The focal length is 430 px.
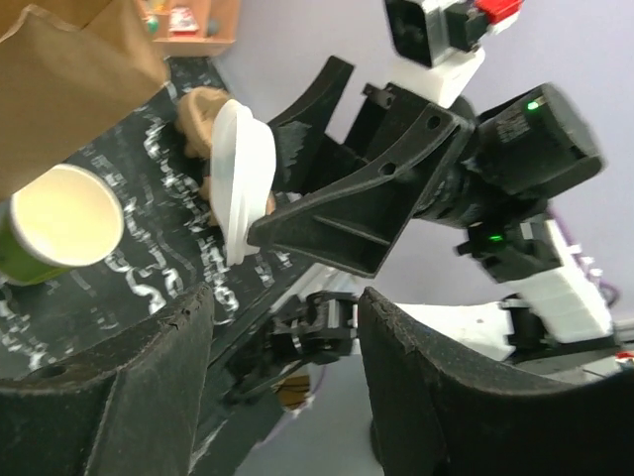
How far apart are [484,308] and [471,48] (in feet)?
1.251

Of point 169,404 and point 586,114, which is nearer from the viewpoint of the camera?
point 169,404

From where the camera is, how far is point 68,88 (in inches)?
7.56

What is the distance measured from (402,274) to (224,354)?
410 mm

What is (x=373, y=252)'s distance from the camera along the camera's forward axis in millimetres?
253

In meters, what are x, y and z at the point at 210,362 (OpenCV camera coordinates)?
(-0.137, 0.159, 0.539)

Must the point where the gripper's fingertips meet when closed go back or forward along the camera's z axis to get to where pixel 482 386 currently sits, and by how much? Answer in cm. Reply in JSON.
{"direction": "back", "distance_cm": 8.7}

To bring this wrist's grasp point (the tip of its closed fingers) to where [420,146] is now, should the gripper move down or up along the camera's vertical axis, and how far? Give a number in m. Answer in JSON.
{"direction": "up", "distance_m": 0.066}

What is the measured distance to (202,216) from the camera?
612mm

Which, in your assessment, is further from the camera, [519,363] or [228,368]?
[228,368]

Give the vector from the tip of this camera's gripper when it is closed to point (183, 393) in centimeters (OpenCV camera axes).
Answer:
(-2.2, 2.0, -4.4)

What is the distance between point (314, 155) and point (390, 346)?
0.230 m

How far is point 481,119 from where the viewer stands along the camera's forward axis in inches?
12.11

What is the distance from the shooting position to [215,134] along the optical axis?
0.229m

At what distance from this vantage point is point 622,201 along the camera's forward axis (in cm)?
64.6

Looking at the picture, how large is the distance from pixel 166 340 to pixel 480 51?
25.4 centimetres

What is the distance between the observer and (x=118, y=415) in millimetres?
65

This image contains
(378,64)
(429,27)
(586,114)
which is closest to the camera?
(429,27)

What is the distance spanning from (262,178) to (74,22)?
122mm

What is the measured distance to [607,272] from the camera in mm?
693

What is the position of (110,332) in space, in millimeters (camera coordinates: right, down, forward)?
(-222, 102, 445)

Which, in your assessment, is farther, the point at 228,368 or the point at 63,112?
the point at 228,368

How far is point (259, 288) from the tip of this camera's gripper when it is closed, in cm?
51.7

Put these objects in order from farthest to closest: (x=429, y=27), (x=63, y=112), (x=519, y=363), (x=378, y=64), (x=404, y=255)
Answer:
(x=404, y=255) > (x=378, y=64) > (x=519, y=363) > (x=429, y=27) > (x=63, y=112)

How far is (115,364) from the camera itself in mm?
75

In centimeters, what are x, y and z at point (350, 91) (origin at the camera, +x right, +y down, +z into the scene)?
(5.6, -24.9, 73.7)

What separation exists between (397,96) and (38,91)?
194 millimetres
